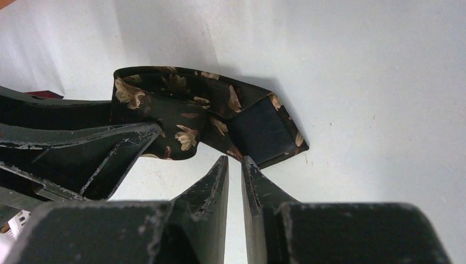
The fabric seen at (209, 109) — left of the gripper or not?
yes
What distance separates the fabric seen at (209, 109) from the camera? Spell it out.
twenty-three centimetres
